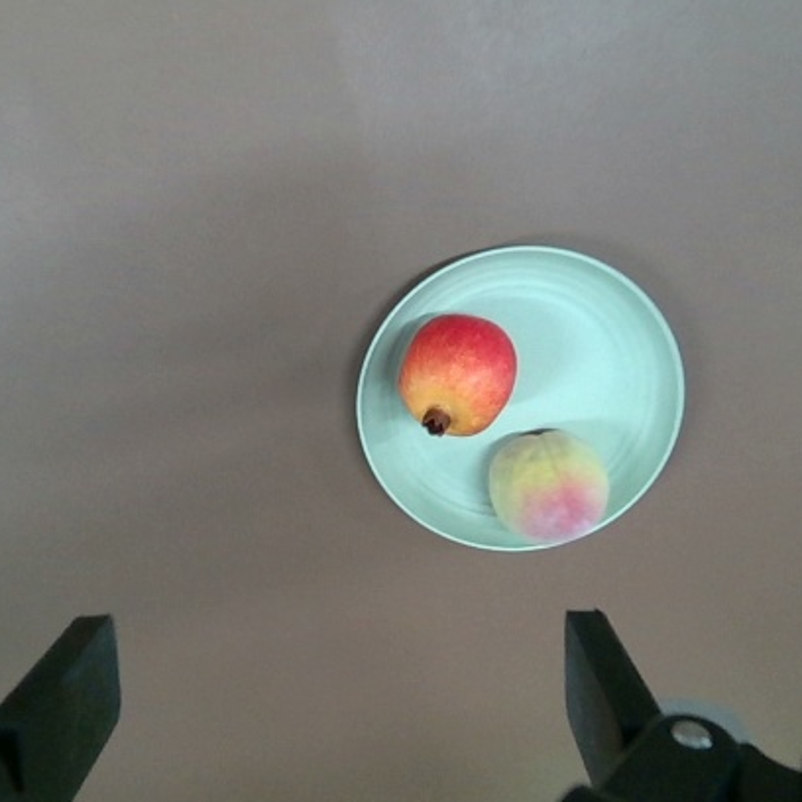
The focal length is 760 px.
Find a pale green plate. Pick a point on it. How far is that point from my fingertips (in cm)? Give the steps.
Where the fingertips would meet: at (341, 624), depth ≈ 16.4 cm
Pale green plate: at (598, 354), depth ≈ 53.1 cm
Forward = object depth − fingertip depth = 53.1 − 16.4 = 36.7 cm
Right of the fingertips ≈ 15.5 cm
Down from the fingertips ≈ -5.4 cm
Total distance = √(forward² + right² + down²) = √(36.7² + 15.5² + (-5.4)²) = 40.2 cm
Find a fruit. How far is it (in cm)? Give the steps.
Pixel: (458, 372)
Opposite edges: (457, 315), (457, 435)
Apparent span = 435 − 315 = 120 px
Physical span ≈ 7.5 cm
Distance from the camera = focal length × physical span / apparent span = 760 × 7.5 / 120 = 47.5 cm
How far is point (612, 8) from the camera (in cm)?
46.8
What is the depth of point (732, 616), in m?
0.59
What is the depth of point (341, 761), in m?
0.65
